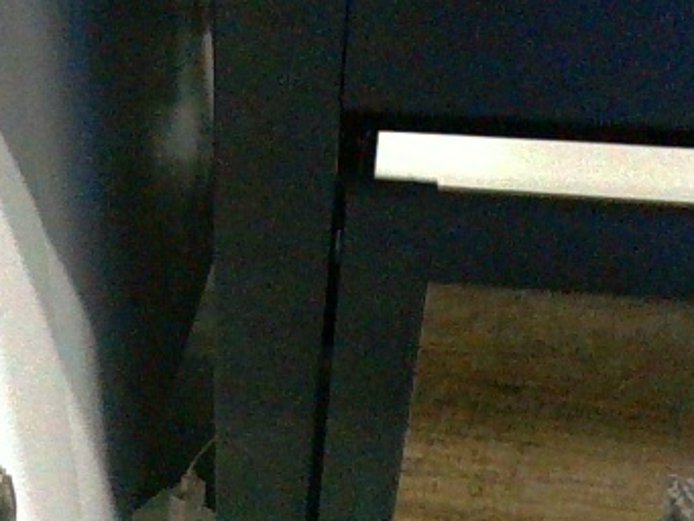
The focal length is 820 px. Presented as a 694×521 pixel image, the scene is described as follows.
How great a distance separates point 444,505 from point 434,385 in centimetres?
6.1

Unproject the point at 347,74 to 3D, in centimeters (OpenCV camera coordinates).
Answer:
(0.0, -5.1, 22.8)

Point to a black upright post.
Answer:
[275, 340]

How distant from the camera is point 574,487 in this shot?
1.050ft

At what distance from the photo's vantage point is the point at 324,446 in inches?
11.81

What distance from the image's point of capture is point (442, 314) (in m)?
0.284

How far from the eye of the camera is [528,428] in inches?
12.08

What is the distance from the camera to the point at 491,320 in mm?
285

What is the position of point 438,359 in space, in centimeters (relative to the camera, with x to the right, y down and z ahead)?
(3.2, 3.6, 29.4)

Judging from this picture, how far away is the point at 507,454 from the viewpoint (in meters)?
0.313

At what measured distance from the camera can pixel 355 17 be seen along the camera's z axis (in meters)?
0.220

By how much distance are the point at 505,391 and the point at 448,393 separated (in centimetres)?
2.0

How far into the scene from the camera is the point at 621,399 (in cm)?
30.0
